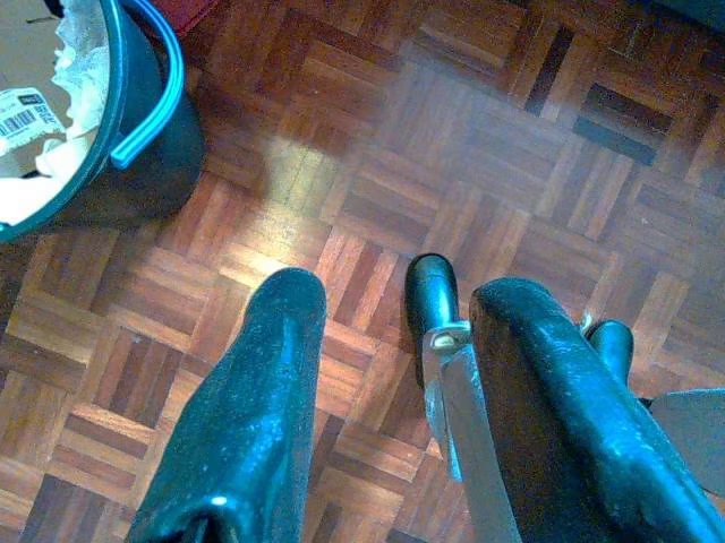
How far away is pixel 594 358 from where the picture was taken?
0.218 feet

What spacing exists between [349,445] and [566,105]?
58.1cm

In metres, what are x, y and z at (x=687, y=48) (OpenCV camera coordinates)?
(0.456, -0.317, 0.638)

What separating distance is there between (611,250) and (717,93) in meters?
0.268

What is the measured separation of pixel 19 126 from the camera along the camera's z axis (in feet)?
1.451

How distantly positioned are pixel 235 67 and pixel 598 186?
54.1cm

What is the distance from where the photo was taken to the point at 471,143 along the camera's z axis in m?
0.643

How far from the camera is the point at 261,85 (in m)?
0.637

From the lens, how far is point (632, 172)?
64.5 centimetres

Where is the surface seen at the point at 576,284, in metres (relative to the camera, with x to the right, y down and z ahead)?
(0.304, 0.018, 0.654)

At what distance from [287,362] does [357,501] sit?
2.277ft

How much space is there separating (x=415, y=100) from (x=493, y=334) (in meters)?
0.607

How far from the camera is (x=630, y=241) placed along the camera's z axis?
25.61 inches

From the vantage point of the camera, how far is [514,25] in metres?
0.634

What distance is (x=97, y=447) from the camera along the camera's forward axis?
2.226 feet

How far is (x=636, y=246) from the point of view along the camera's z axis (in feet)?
2.134

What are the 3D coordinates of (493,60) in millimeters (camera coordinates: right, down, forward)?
(180, -298, 636)

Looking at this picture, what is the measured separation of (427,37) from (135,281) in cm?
54.3
